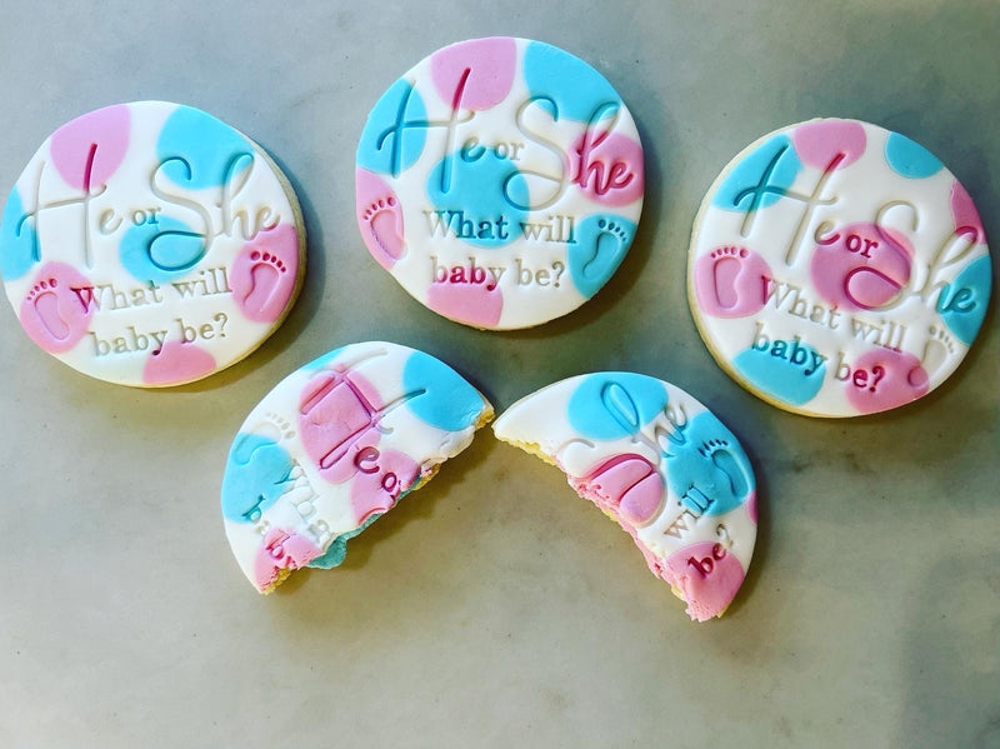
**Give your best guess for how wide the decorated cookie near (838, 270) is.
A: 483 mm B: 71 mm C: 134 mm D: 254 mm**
B: 71 mm

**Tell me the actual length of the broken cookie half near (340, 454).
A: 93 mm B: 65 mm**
B: 65 mm

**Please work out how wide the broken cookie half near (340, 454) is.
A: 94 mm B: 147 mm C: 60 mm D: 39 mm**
D: 39 mm

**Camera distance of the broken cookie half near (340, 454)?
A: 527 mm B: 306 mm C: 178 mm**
B: 306 mm

